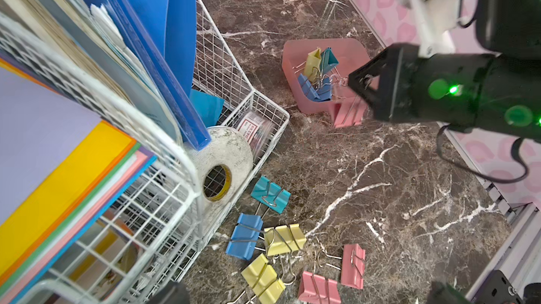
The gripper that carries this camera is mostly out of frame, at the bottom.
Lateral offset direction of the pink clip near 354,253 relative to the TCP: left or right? I'd say right.
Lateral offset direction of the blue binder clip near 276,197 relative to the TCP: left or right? I'd say left.
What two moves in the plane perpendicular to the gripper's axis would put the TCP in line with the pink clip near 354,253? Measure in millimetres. To line the gripper up with the pink clip near 354,253 in its own frame, it should move 67 mm to the right and 193 mm down.
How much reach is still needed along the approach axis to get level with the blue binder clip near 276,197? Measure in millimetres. About 217 mm, forward only.
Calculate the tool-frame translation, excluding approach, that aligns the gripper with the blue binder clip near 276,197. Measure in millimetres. Move the gripper 41 mm to the left and 117 mm down.
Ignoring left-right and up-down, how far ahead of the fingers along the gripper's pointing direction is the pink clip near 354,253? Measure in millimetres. The pink clip near 354,253: 195 mm.
